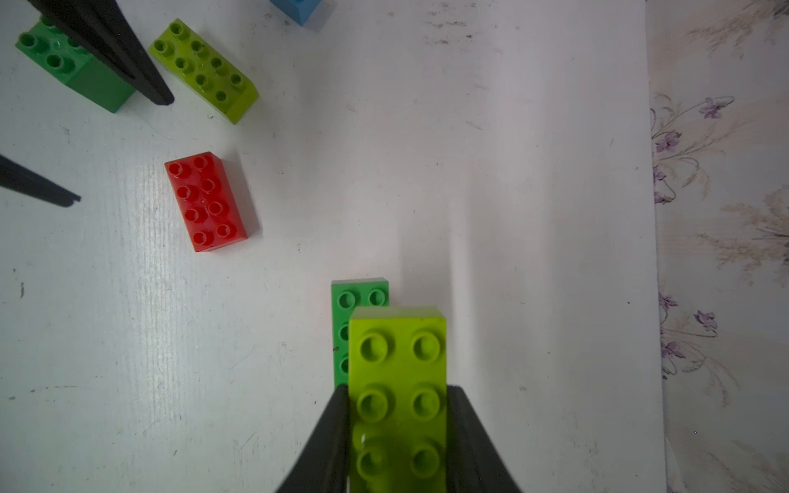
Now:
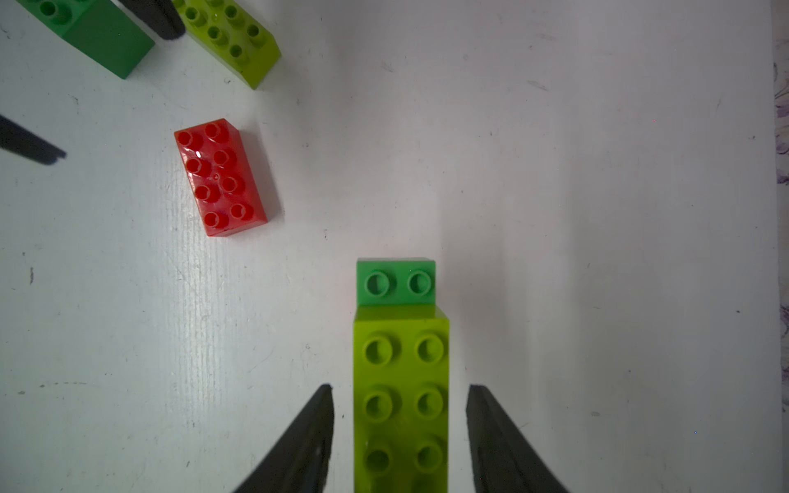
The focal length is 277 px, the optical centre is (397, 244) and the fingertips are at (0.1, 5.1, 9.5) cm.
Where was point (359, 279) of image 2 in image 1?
[333, 296]
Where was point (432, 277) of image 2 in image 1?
[385, 293]
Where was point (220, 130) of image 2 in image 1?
[207, 161]
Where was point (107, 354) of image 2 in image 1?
[97, 359]
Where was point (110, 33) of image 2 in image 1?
[106, 78]
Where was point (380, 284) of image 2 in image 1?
[348, 300]
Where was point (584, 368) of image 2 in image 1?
[514, 352]
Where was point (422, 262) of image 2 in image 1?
[378, 282]
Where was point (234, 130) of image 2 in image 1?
[218, 161]
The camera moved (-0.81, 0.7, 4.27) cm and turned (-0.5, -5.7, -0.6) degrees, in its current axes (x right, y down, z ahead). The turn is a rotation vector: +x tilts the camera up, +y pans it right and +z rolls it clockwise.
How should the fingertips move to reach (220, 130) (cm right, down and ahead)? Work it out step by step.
In image 1: (207, 161)
Lens distortion: small
With the camera's turn undone = (207, 161) rotated by (0.5, 5.7, 0.6) degrees = (245, 162)
Shift in y = 162 - 130 = 32 px
Pixels from centre = 162 - 244 = -82 px
Depth = (focal length * move down - pixels from centre * move ahead) / shift = (277 * 0.7 - (-82) * 4.27) / 32 = (193.9 - (-350.14)) / 32 = 544.04 / 32 = 17.0 cm
Right of the camera ≈ -10.9 cm
Down from the camera ≈ -6.6 cm
Offset = (right, down, depth) - fingertips = (-10.9, -6.6, 17.0) - (0.1, 5.1, 9.5) = (-11.0, -11.7, 7.5) cm
Would the fingertips close on that exact spot? no
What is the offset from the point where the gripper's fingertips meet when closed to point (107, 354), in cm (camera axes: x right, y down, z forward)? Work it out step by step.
In image 1: (97, 359)
Lens distortion: small
With the camera's turn undone = (97, 359) rotated by (0.5, 5.7, 0.6) degrees = (151, 343)
Shift in x = 151 - 107 = 44 px
Pixels from centre = 151 - 397 = -246 px
Depth = (focal length * move right - pixels from centre * move ahead) / shift = (277 * (-0.81) - (-246) * 4.27) / 44 = (-224.37 - (-1050.42)) / 44 = 826.05 / 44 = 18.8 cm
Right of the camera ≈ -19.8 cm
Down from the camera ≈ 7.0 cm
Offset = (right, down, depth) - fingertips = (-19.8, 7.0, 18.8) - (0.1, 5.1, 9.5) = (-19.9, 1.9, 9.3) cm
Would the fingertips close on that exact spot? no
